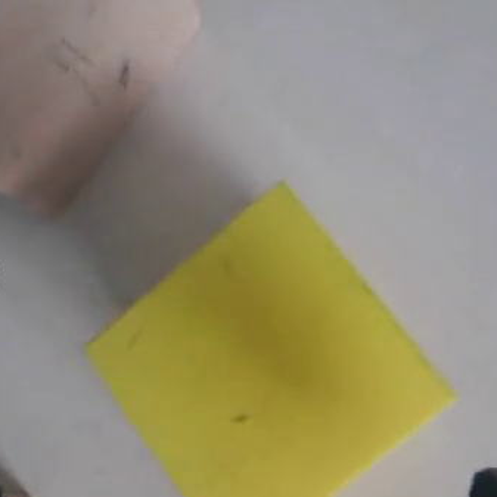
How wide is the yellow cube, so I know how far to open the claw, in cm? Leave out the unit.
6.0
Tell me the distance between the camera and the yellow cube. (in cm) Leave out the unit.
15.9
